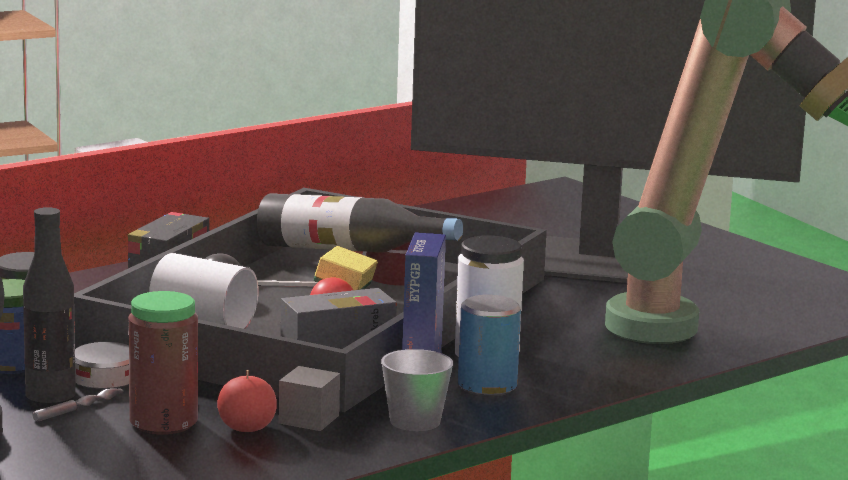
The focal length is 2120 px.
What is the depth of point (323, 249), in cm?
315.7
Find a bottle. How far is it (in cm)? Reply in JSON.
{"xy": [49, 316], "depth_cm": 251.6}
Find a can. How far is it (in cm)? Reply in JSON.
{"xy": [489, 345], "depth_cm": 259.2}
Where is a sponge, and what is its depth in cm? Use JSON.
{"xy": [346, 267], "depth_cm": 285.4}
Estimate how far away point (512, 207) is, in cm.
341.4
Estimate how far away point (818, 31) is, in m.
6.298
